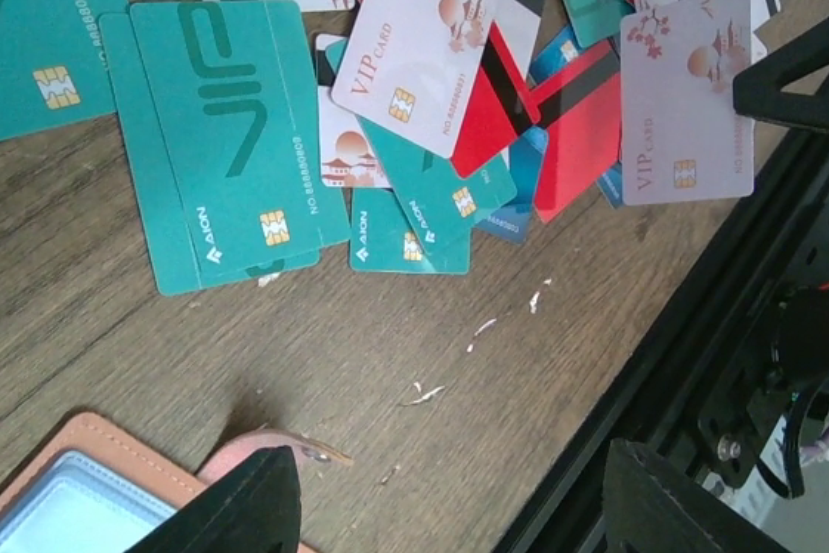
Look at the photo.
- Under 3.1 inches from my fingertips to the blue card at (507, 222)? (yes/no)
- No.
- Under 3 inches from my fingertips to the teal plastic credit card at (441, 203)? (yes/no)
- No.
